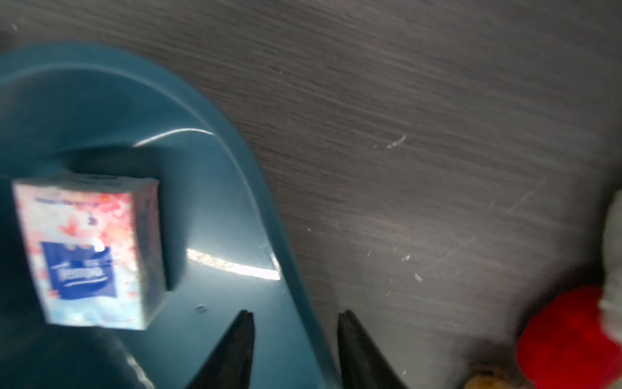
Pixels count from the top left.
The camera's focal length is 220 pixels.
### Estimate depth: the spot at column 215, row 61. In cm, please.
11.5

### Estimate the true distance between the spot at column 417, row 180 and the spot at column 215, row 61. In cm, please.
13.1

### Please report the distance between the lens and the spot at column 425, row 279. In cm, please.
15.1

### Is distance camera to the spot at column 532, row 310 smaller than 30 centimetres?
Yep

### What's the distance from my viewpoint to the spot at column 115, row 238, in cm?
10.4

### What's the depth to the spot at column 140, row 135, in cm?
11.6

